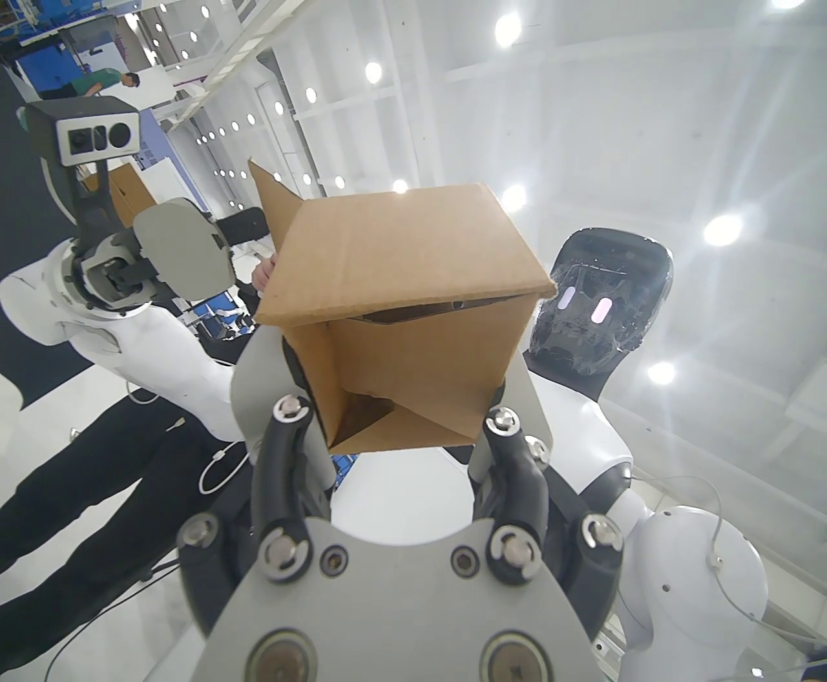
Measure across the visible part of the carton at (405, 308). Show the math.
Physical size ≈ 10.4 cm
Edges: (401, 194), (412, 447)
Size in the image = sqrt((412 - 401)^2 + (447 - 194)^2) = 253 px
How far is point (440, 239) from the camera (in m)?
0.095
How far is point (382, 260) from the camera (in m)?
0.089
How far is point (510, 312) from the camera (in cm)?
9.1
